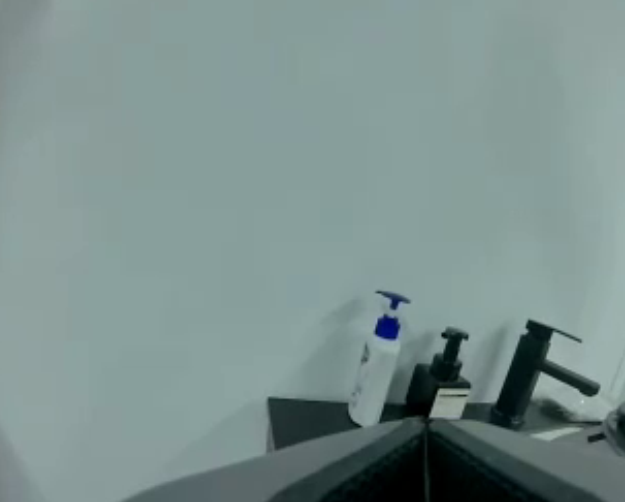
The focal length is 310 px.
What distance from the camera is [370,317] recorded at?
412 millimetres

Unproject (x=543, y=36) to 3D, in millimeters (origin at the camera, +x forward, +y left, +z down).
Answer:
(408, -391, -419)

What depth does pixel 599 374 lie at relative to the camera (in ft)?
1.81

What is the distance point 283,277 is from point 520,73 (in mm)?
503

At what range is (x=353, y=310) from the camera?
40.7cm

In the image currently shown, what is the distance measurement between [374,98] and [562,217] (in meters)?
0.42

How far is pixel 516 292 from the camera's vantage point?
458 millimetres

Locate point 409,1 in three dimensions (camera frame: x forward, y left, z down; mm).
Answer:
(367, -111, -360)

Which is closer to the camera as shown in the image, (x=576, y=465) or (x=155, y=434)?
(x=576, y=465)

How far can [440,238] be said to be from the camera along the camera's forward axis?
41.8 centimetres

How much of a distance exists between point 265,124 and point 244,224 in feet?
0.38

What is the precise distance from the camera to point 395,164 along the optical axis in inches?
15.51

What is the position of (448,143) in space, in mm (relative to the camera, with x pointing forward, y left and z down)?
(403, -186, -158)

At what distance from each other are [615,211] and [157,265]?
87.5 cm

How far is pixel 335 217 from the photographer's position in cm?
38.9

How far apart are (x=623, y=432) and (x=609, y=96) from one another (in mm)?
758

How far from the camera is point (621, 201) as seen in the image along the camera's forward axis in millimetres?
494

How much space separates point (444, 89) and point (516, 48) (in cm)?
19.0

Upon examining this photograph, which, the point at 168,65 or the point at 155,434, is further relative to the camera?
the point at 155,434

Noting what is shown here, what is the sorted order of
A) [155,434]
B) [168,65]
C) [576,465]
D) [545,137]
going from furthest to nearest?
[545,137], [155,434], [168,65], [576,465]

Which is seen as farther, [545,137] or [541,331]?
[545,137]

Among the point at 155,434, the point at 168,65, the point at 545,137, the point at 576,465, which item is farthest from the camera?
the point at 545,137

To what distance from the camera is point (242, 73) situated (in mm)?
350
